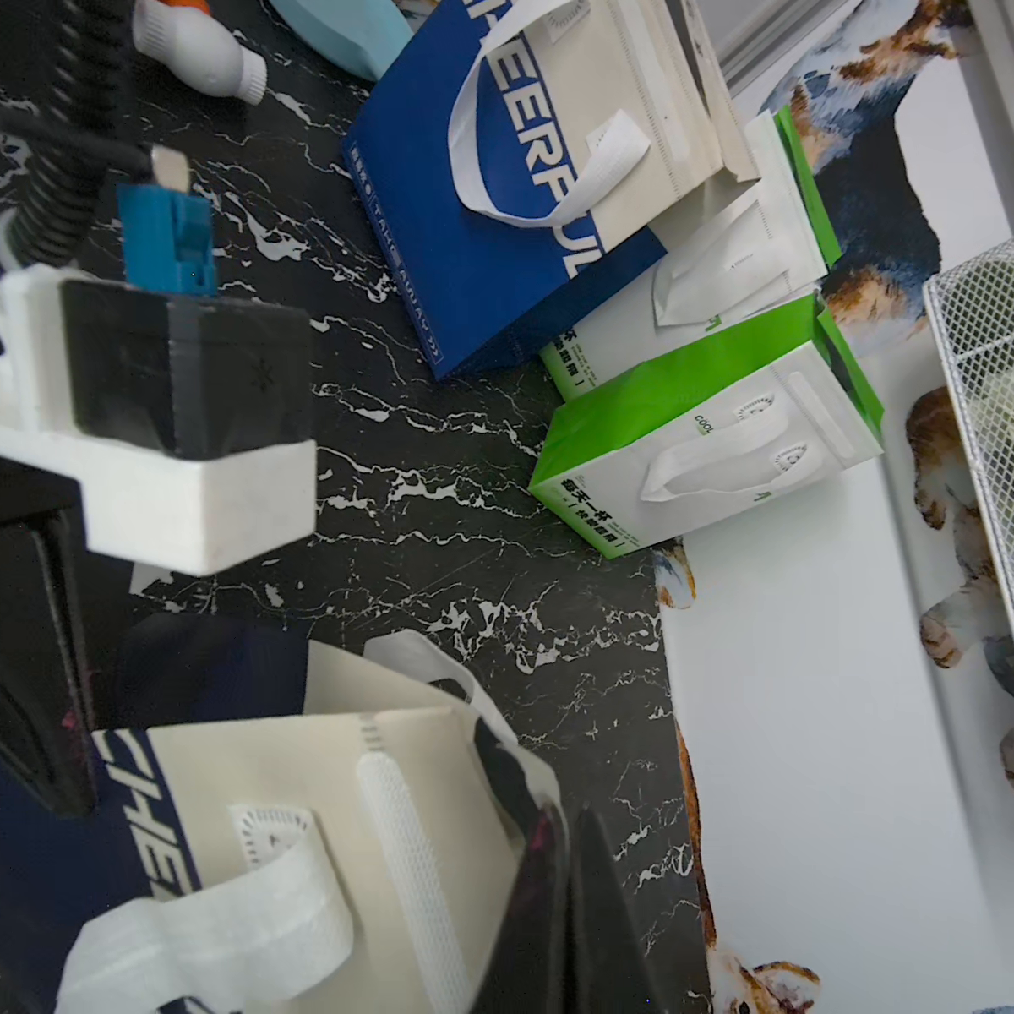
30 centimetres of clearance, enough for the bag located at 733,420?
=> yes
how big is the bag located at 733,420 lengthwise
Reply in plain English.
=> It comes to about 26.6 centimetres.
